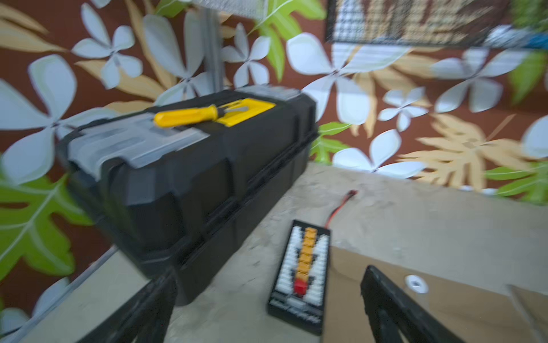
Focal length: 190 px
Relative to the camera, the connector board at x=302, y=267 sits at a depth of 10 inches.
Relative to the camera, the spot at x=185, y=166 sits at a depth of 7 inches.
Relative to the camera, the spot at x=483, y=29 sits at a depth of 14 inches.
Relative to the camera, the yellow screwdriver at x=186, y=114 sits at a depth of 9 inches.
